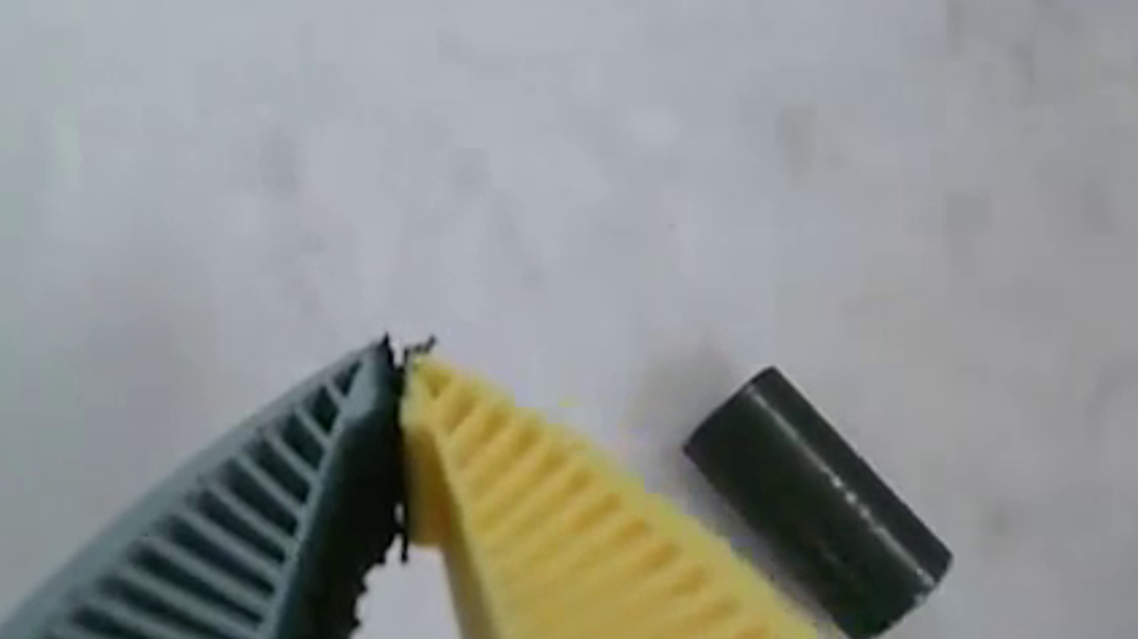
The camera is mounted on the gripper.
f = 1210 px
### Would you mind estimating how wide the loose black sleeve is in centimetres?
~1.7 centimeters

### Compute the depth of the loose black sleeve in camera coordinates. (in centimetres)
~16.0 centimeters

